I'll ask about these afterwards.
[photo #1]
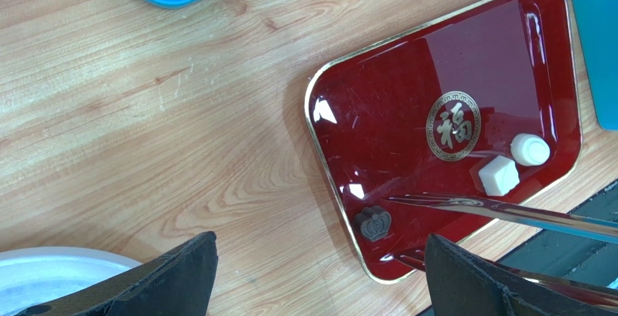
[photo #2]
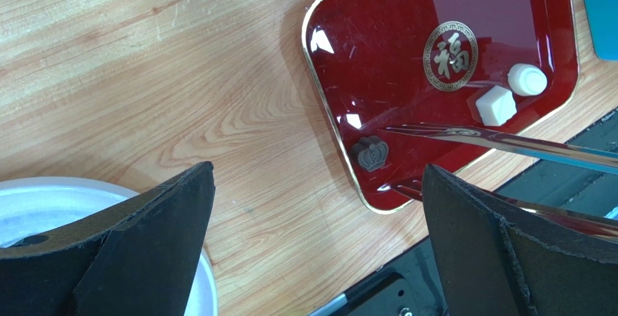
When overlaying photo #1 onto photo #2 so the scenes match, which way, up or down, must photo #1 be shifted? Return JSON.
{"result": "up"}
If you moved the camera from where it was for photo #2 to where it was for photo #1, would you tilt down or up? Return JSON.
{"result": "up"}
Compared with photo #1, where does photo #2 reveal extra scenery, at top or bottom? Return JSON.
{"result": "bottom"}
